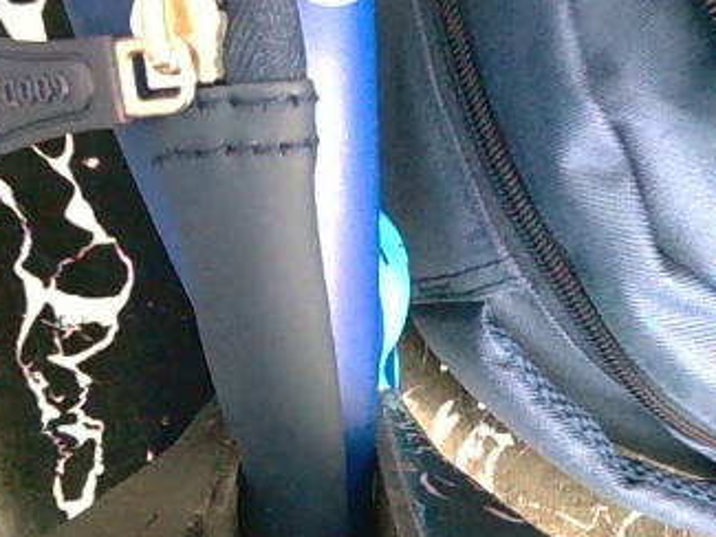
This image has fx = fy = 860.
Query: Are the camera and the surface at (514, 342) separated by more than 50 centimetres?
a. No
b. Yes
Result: a
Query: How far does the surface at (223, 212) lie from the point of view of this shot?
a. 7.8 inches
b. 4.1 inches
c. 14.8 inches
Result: b
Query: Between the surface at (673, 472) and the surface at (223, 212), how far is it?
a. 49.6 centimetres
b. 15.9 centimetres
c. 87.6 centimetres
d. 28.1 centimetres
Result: b
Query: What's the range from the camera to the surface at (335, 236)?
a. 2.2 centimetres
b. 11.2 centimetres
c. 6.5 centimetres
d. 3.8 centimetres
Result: b
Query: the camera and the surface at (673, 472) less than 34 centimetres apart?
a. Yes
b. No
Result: a
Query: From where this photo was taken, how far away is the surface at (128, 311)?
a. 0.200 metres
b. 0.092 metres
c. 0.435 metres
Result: a
